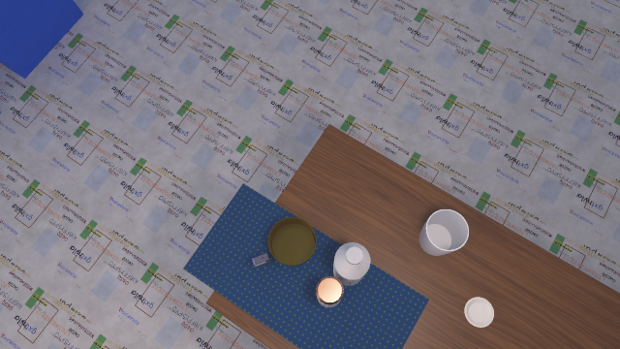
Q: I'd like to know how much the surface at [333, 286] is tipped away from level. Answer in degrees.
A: Around 1°
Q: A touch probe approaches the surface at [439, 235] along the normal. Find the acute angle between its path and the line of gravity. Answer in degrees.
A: Around 0°
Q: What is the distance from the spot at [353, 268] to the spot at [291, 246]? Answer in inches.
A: Around 9 in
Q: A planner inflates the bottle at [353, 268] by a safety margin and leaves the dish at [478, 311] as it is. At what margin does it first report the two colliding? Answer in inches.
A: Around 9 in
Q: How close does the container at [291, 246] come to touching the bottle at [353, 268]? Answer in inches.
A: Around 2 in
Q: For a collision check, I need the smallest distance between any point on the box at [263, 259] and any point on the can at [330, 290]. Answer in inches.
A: Around 5 in
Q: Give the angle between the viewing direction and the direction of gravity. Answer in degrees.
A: Around 18°
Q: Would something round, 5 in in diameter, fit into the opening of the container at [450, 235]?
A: No
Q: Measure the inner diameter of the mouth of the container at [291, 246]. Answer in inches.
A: Around 4 in
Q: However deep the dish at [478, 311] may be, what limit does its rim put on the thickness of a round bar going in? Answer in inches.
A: Around 2 in
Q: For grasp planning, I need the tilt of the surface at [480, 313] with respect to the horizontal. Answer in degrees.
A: Around 0°
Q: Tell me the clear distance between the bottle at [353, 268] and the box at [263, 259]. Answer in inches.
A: Around 5 in
